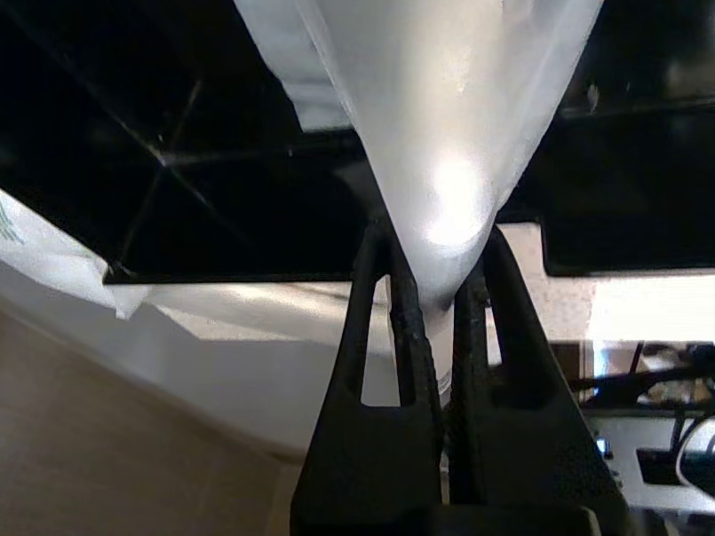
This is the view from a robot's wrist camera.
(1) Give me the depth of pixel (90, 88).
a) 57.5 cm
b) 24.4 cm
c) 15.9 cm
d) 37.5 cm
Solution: c
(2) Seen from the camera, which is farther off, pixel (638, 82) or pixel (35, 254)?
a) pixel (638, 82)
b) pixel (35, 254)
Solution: b
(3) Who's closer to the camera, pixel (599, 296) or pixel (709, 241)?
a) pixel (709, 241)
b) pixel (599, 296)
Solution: a
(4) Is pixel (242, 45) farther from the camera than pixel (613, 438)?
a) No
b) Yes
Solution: a
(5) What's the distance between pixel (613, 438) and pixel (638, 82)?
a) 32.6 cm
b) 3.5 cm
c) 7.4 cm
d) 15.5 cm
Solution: a
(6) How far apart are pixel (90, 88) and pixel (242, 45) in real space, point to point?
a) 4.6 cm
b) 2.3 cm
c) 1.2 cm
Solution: a
